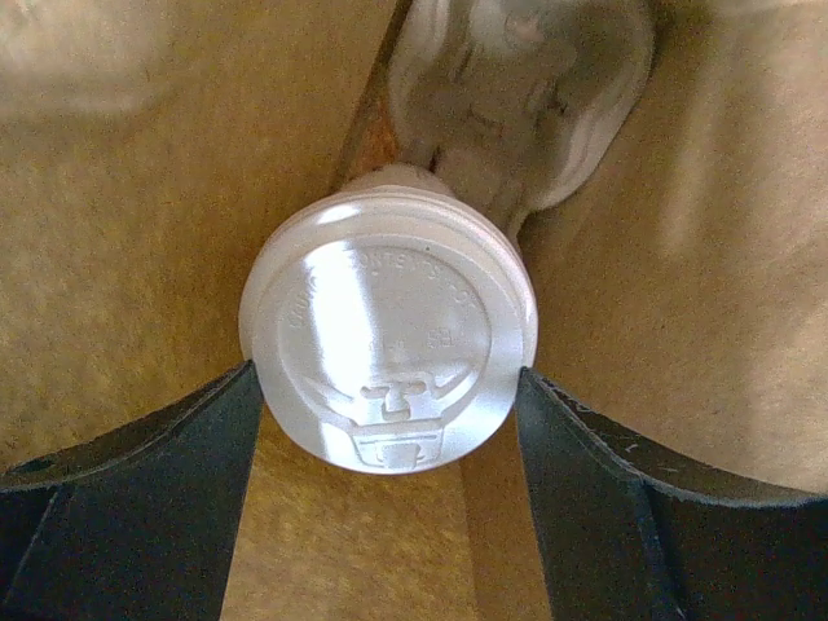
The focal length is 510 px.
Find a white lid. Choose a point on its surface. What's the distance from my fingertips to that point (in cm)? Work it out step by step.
Where the fingertips would meet: pixel (392, 374), depth: about 14.9 cm
White lid: pixel (390, 316), depth: about 13.7 cm
Forward = object depth - fingertip depth = 13.7 - 14.9 = -1.2 cm
Right of the fingertips: about 0.0 cm
Down from the fingertips: about -1.7 cm
Straight-line distance = sqrt(forward^2 + right^2 + down^2) = sqrt((-1.2)^2 + 0.0^2 + (-1.7)^2) = 2.1 cm
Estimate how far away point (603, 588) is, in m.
0.08
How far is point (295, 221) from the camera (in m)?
0.13
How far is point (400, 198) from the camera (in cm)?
13.0
